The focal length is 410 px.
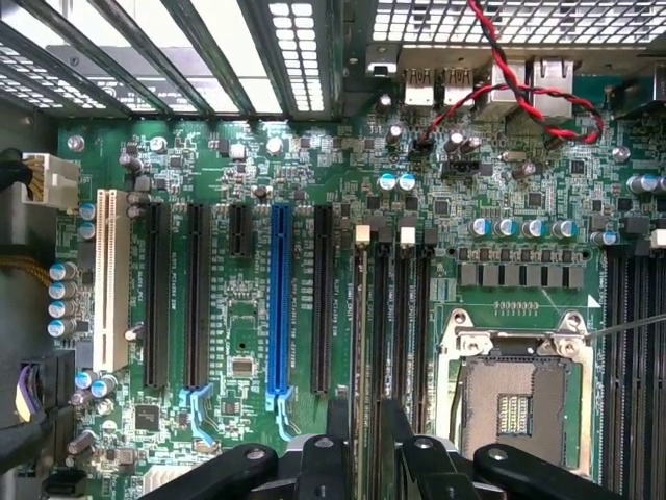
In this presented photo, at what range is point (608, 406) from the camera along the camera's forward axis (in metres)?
0.201

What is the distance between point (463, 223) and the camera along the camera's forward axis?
7.98 inches

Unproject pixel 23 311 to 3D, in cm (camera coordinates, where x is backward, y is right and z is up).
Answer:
(-19.2, -14.7, -2.7)

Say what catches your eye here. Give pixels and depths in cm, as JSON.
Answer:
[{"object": "metal processor socket", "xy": [512, 384], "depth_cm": 20.0}]

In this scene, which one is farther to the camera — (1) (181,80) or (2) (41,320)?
(2) (41,320)

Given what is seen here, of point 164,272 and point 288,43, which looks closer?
point 288,43

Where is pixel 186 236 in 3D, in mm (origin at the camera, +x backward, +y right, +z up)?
(-200, -71, 9)

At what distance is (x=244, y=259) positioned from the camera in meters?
0.205

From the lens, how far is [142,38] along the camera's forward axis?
0.130m

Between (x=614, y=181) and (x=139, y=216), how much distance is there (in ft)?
0.768

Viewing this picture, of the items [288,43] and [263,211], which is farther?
[263,211]

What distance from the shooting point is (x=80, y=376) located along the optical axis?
0.649 feet

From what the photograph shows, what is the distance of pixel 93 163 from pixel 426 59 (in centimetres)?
16.9

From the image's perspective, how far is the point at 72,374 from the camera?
0.201 m

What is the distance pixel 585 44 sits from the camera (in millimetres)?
163

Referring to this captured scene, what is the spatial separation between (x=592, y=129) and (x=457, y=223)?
8.2 centimetres

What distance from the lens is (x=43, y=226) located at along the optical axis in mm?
202

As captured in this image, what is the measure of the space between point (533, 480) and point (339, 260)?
5.29 inches
